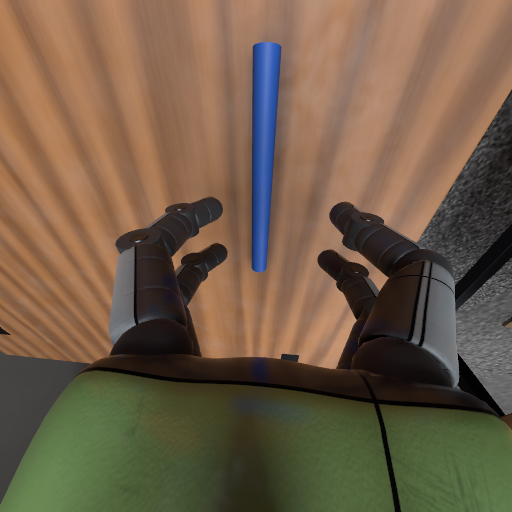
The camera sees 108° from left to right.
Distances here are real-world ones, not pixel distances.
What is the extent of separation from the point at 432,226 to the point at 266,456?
1.473 meters

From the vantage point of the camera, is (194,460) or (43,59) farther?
(43,59)

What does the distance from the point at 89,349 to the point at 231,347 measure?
0.388 metres

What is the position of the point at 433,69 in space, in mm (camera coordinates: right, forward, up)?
(128, 134, 135)

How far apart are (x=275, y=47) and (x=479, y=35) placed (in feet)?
0.445

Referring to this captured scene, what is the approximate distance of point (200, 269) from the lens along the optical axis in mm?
126

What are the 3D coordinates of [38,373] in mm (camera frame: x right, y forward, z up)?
(-1366, 1164, -738)

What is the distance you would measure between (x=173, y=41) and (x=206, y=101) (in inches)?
1.55

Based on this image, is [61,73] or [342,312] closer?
[61,73]

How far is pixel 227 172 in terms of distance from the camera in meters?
0.189

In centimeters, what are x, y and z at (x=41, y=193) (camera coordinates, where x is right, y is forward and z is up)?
(-25.8, 22.3, 7.5)

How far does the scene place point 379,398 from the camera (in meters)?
0.030

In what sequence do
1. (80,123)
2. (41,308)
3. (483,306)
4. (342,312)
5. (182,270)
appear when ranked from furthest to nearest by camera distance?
(483,306), (41,308), (342,312), (80,123), (182,270)

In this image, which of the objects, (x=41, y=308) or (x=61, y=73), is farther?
(x=41, y=308)

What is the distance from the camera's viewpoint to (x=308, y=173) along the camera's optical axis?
0.183 metres

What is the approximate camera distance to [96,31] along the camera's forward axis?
0.453 ft

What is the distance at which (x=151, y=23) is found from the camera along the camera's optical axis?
0.437ft

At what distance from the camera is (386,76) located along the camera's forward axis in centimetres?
13.8

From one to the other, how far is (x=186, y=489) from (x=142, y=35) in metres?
0.235

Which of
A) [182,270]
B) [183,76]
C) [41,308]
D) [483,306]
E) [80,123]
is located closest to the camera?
[182,270]

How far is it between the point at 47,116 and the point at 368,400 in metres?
0.301

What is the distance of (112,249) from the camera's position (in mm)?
266

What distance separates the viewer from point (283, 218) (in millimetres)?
213
